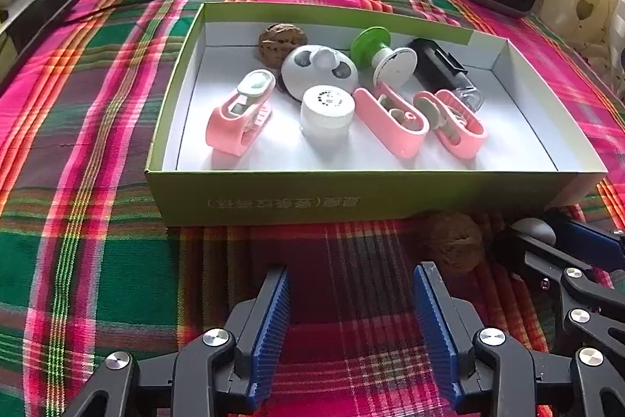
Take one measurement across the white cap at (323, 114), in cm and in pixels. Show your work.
True size ~ 2.6 cm
Edges: (301, 108), (350, 123)
Size in pixels = sqrt((350 - 301)**2 + (123 - 108)**2) = 51 px
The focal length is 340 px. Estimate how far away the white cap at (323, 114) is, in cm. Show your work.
Distance from the camera = focal length * true size / size in pixels = 340 * 2.6 / 51 = 17.3 cm
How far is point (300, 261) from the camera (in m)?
0.136
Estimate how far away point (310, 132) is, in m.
0.170
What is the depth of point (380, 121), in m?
0.179
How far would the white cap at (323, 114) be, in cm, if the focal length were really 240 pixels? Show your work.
Distance from the camera = focal length * true size / size in pixels = 240 * 2.6 / 51 = 12.2 cm
